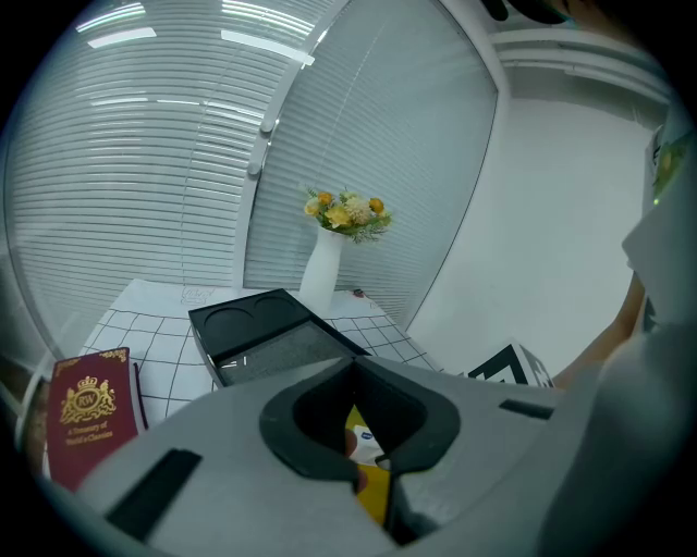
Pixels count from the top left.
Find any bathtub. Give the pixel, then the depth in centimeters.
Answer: This photo doesn't show any bathtub.
